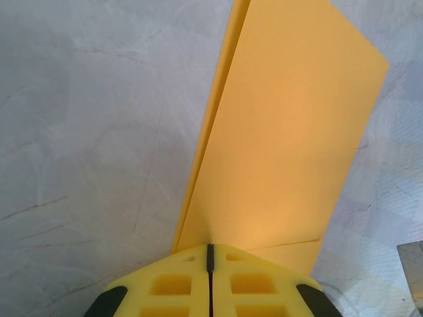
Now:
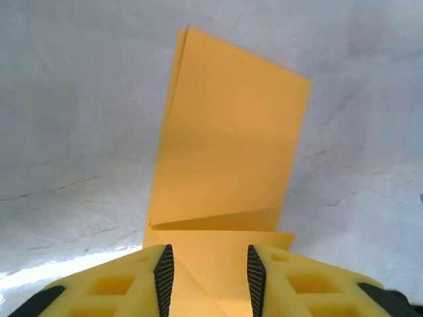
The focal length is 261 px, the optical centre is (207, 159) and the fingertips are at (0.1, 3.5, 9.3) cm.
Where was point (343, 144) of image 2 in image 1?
[385, 136]
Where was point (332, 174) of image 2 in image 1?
[369, 173]
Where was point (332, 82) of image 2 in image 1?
[389, 54]
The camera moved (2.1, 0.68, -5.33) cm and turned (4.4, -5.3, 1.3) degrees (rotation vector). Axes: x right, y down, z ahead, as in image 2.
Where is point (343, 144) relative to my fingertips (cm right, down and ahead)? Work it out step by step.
In image 1: (385, 136)
Lens distortion: small
Without the rotation = (385, 136) rotated by (-4.4, 5.3, -1.3) degrees = (422, 151)
Disparity in x = 422 - 343 = 79 px
Pixels from centre = 422 - 207 = 215 px
Depth = (focal length * move right - pixels from centre * move ahead) / disparity = (261 * 2.1 - 215 * (-5.33)) / 79 = (548.1 - (-1145.95)) / 79 = 1694.05 / 79 = 21.4 cm
Right of the camera = (x - centre x) * depth / focal length = (343 - 207) * 21.4 / 261 = 11.2 cm
Down from the camera = (y - centre y) * depth / focal length = (144 - 159) * 21.4 / 261 = -1.2 cm
From the fingertips = (right, down, depth) - fingertips = (11.2, -1.2, 21.4) - (0.1, 3.5, 9.3) = (11.1, -4.7, 12.1) cm
Would the fingertips close on that exact spot? no
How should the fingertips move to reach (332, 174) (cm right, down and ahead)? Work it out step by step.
In image 1: (369, 173)
Lens distortion: small
Without the rotation = (369, 173) rotated by (-4.4, 5.3, -1.3) degrees = (406, 191)
Disparity in x = 406 - 332 = 74 px
Pixels from centre = 406 - 207 = 199 px
Depth = (focal length * move right - pixels from centre * move ahead) / disparity = (261 * 2.1 - 199 * (-5.33)) / 74 = (548.1 - (-1060.67)) / 74 = 1608.77 / 74 = 21.7 cm
Right of the camera = (x - centre x) * depth / focal length = (332 - 207) * 21.7 / 261 = 10.4 cm
Down from the camera = (y - centre y) * depth / focal length = (174 - 159) * 21.7 / 261 = 1.2 cm
From the fingertips = (right, down, depth) - fingertips = (10.4, 1.2, 21.7) - (0.1, 3.5, 9.3) = (10.3, -2.3, 12.4) cm
Would the fingertips close on that exact spot? no
